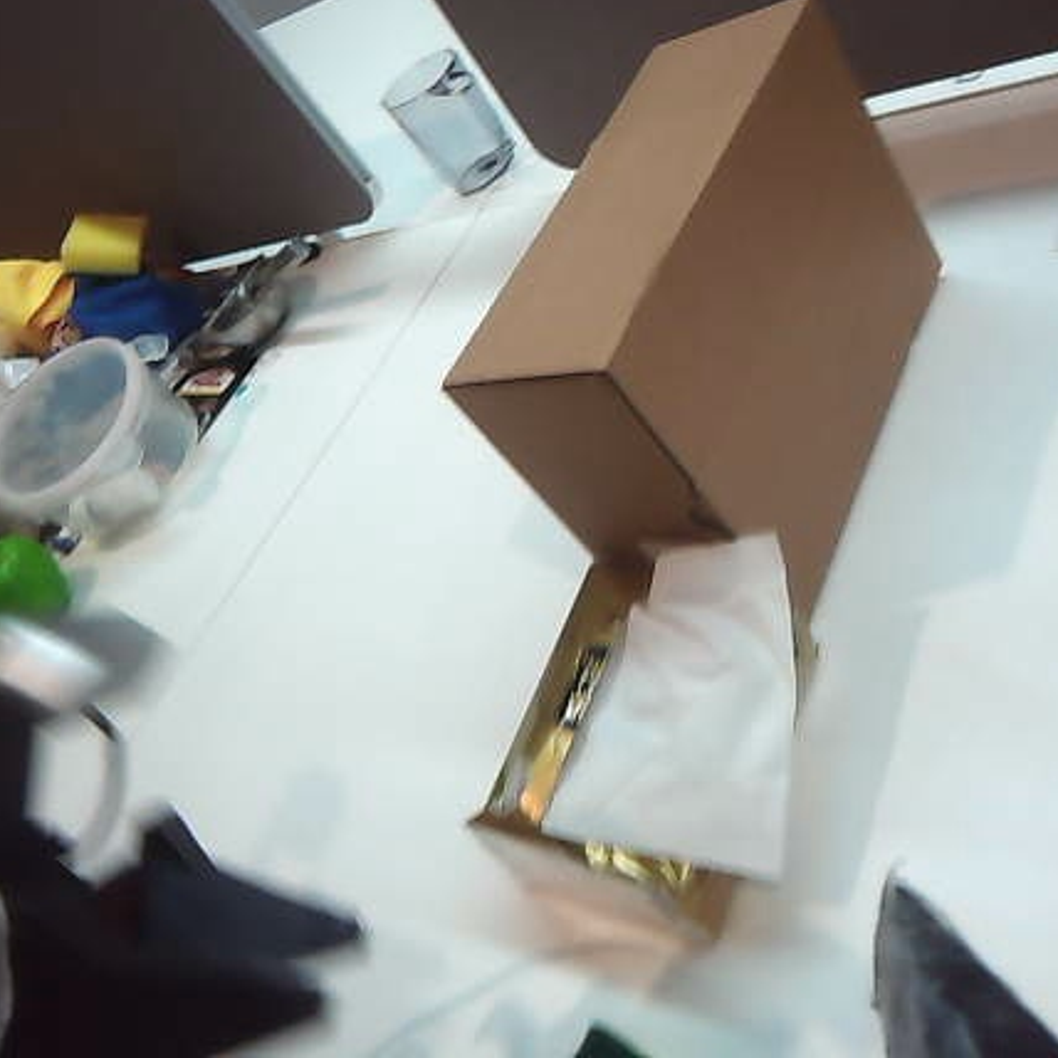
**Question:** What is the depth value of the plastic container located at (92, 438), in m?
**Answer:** 0.984 meters.

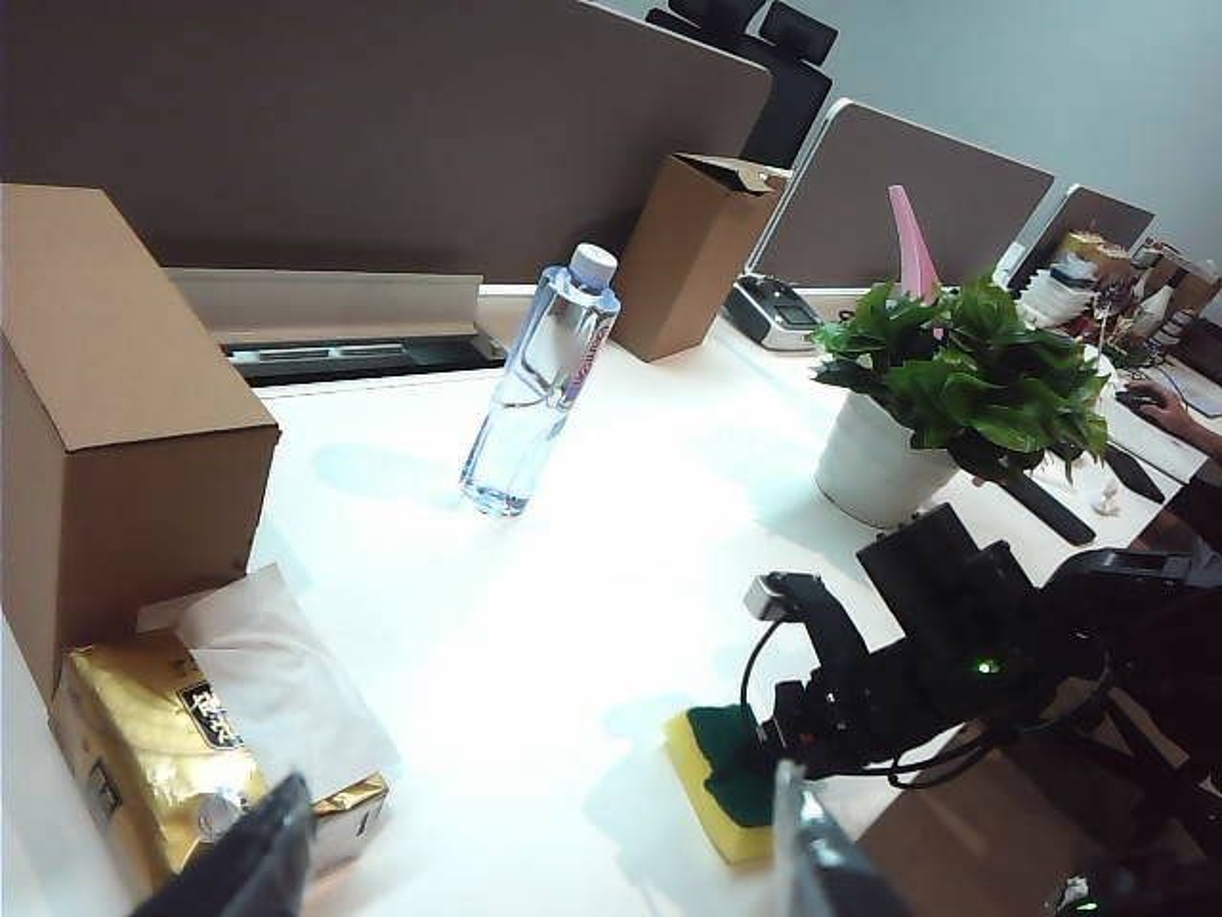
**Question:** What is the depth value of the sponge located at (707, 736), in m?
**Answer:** 0.570 meters.

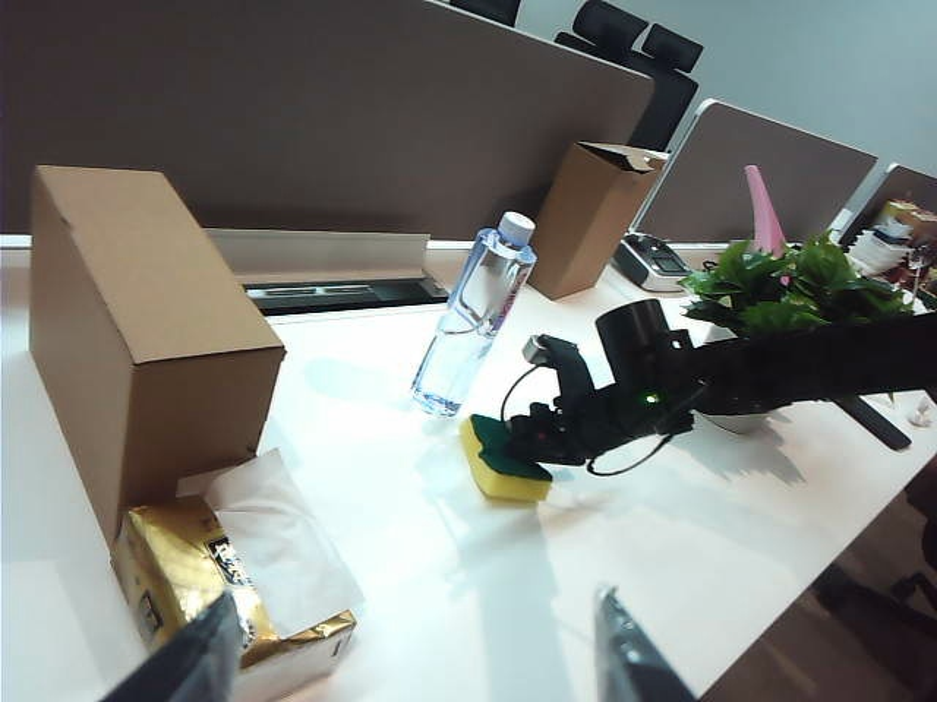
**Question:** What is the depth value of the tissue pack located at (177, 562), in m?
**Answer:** 0.407 meters.

